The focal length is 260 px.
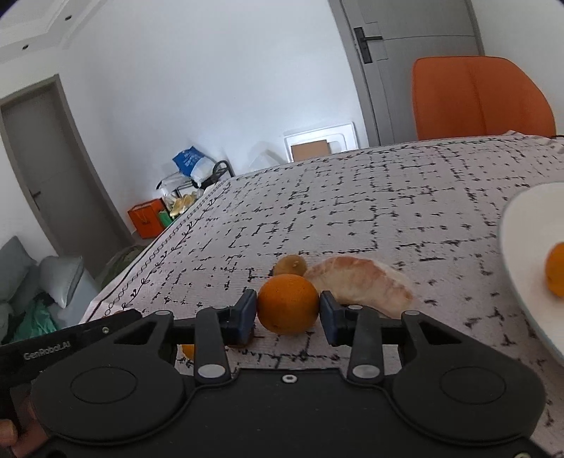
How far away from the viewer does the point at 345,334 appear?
92mm

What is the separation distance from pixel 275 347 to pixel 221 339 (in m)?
0.108

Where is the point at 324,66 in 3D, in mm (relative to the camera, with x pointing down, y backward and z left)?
(-994, -1337, -209)

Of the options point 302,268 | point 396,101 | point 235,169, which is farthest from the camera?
point 235,169

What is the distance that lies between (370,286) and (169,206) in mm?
2142

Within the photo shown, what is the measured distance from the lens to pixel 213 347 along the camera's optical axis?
2.67 inches

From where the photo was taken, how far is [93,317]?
0.829 feet

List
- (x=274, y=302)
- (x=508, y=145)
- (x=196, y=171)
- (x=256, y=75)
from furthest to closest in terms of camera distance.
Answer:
(x=196, y=171) > (x=256, y=75) > (x=508, y=145) > (x=274, y=302)

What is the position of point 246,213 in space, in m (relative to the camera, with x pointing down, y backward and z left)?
(-0.027, -0.356, 0.059)

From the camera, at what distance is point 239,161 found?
1.861 meters

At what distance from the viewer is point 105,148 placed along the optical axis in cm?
201.7

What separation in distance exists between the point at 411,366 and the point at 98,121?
2801 millimetres

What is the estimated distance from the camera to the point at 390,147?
414 millimetres

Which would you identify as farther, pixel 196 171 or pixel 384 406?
pixel 196 171

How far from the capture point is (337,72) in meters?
1.337

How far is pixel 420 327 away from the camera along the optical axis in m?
0.075

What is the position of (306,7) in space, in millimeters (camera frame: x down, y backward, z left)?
(-1330, -1120, -99)

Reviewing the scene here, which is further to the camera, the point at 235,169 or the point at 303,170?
the point at 235,169

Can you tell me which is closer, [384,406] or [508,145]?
[384,406]

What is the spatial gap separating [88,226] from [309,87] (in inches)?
91.07

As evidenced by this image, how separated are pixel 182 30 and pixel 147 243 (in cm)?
191.7

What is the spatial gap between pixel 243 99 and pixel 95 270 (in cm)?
210.1

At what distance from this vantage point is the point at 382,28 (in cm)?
109.3
